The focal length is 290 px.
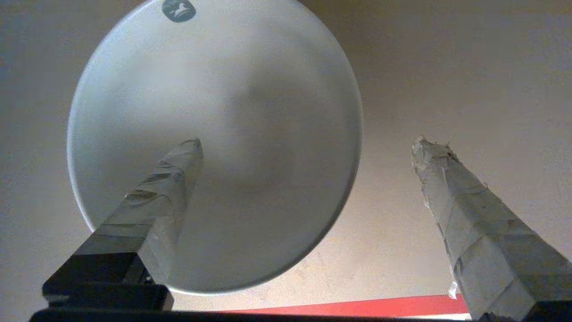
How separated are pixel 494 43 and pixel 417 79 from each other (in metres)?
0.040

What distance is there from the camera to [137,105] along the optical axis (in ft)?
0.436

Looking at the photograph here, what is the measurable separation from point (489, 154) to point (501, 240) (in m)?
0.081

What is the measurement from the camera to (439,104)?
143mm

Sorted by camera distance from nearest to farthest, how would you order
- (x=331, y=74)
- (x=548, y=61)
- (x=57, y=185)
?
(x=331, y=74) → (x=548, y=61) → (x=57, y=185)

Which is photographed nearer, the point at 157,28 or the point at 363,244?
the point at 157,28

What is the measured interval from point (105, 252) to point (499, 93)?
0.562ft

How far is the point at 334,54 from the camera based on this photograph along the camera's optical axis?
102mm

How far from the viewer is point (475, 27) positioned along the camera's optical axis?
5.57 inches

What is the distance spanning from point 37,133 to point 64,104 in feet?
0.095

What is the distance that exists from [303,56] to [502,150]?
0.105m

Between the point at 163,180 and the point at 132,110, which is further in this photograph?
the point at 132,110

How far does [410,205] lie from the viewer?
0.143 metres

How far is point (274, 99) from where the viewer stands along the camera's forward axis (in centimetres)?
14.7

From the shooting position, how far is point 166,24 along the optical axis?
0.398ft

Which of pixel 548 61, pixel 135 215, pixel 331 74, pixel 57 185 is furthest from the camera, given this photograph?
pixel 57 185

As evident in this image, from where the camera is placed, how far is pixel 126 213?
80mm

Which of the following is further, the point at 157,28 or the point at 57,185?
the point at 57,185

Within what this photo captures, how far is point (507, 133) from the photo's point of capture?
136mm

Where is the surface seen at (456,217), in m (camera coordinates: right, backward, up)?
(0.052, -0.088, -0.017)

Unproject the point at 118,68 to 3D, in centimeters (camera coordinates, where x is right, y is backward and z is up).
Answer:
(-7.2, -12.2, 4.0)

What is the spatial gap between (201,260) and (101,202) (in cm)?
4.8

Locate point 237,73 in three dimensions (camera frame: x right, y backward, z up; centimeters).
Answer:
(-2.5, -14.4, 4.4)
